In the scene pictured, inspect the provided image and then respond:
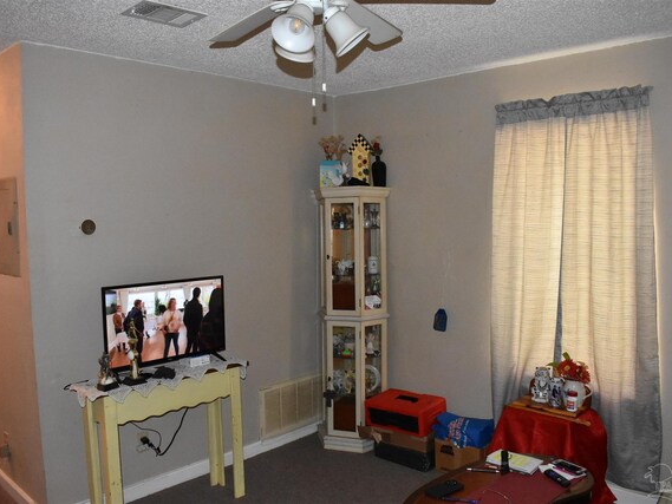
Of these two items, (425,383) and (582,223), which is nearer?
(582,223)

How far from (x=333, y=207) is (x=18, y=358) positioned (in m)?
2.20

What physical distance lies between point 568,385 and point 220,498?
214 centimetres

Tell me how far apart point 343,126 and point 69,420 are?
282 centimetres

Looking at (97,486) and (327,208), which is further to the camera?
(327,208)

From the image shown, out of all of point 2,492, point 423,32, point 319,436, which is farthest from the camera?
point 319,436

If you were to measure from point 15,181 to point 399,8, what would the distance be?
2188 millimetres

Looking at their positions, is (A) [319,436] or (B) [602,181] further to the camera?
(A) [319,436]

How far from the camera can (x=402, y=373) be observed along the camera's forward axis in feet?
14.2

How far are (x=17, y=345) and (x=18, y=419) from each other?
461mm

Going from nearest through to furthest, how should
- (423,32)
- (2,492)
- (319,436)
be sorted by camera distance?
(423,32)
(2,492)
(319,436)

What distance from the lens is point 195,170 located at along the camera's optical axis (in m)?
3.71

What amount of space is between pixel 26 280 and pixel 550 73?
3221 mm

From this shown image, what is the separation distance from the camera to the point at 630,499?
3.23m

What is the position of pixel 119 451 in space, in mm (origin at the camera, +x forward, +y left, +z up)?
(3160, 1182, -1092)

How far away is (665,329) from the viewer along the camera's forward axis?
3162 millimetres

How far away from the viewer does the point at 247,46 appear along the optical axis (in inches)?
126

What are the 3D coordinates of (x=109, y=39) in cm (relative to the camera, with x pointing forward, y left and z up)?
(302, 119, 111)

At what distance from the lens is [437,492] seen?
2.56 meters

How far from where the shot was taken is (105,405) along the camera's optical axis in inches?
113

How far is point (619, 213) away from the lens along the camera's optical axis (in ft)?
10.6

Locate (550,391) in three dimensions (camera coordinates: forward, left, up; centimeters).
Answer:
(330, -122, -79)

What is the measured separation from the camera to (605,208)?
328cm
